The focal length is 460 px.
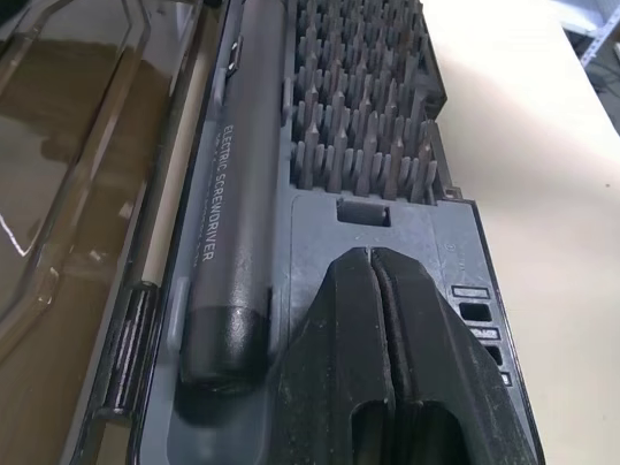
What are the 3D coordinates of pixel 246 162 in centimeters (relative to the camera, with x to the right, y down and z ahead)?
(-1.5, -1.7, 11.0)

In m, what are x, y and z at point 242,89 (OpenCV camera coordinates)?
(-0.019, -0.039, 0.125)

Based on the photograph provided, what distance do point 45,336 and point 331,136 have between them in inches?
3.42

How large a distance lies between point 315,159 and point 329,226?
0.02 metres

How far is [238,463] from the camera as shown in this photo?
3.20 inches

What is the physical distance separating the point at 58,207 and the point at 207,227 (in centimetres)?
4.8

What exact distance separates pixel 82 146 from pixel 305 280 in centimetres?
7.9

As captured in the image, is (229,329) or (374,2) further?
(374,2)

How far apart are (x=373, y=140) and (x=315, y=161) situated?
0.057 ft

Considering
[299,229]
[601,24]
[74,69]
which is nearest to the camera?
[299,229]

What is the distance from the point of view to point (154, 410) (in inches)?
3.32

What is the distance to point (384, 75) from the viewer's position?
0.15 m

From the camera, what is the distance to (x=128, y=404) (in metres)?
0.09

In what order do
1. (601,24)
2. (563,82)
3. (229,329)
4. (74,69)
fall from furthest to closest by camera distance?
(601,24) → (563,82) → (74,69) → (229,329)

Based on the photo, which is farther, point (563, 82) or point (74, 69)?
point (563, 82)

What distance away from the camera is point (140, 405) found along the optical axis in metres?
0.09

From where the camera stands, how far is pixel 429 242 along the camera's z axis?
0.12 m

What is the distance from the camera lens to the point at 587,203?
0.17 m

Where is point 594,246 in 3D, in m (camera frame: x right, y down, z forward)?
(0.099, 0.005, 0.155)

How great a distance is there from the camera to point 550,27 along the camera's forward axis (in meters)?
0.25

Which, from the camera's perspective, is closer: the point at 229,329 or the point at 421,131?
the point at 229,329

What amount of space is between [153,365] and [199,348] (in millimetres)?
11

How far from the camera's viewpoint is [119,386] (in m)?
0.09
